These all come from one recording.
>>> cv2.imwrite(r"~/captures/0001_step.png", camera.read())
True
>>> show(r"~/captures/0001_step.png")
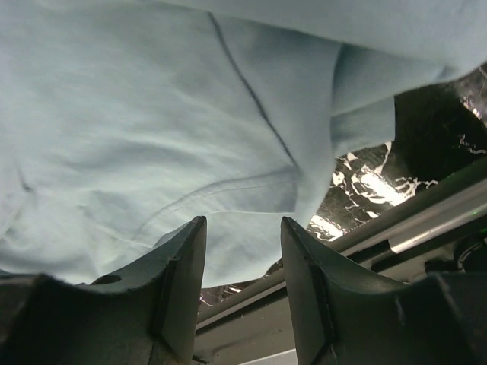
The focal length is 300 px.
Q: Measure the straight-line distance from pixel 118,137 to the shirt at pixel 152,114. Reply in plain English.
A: approx 0.033 m
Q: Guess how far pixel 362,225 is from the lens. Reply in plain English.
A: Roughly 0.246 m.
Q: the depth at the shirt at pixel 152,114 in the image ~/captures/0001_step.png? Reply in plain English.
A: It's 0.189 m away.
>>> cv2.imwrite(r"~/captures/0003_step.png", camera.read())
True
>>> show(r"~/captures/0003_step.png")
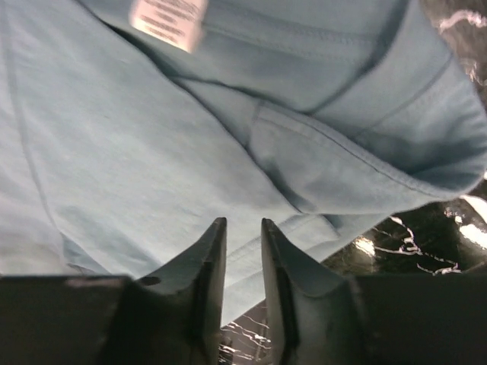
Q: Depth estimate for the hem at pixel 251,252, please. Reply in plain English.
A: The hem at pixel 251,252 sits about 0.211 m away.
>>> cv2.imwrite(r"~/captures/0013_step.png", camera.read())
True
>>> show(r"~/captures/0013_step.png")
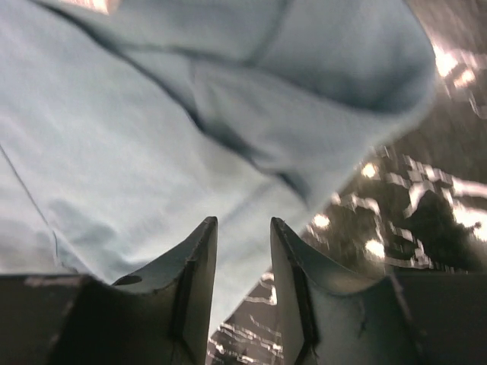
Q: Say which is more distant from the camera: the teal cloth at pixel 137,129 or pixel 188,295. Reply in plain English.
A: That's the teal cloth at pixel 137,129.
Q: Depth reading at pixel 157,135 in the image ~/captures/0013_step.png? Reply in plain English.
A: About 0.166 m from the camera.
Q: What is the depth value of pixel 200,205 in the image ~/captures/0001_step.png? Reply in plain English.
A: It's roughly 0.237 m from the lens.
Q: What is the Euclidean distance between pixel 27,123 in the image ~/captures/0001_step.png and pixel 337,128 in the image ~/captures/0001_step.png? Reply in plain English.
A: roughly 0.209 m
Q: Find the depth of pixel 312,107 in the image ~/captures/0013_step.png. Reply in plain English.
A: 0.132 m.
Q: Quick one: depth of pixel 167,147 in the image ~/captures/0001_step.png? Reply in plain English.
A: The depth is 0.205 m.
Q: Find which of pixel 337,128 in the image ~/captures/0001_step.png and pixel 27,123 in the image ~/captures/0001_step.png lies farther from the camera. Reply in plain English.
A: Pixel 27,123 in the image ~/captures/0001_step.png is further away.
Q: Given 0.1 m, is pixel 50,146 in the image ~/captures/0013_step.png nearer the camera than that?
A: Nope
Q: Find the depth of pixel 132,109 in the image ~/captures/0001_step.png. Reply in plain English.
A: It's 0.188 m away.
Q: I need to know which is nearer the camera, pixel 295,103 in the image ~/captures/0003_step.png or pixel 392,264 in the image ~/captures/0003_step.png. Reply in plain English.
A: Pixel 295,103 in the image ~/captures/0003_step.png is closest.
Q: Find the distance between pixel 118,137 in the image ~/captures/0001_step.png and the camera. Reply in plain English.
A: The depth is 0.203 m.
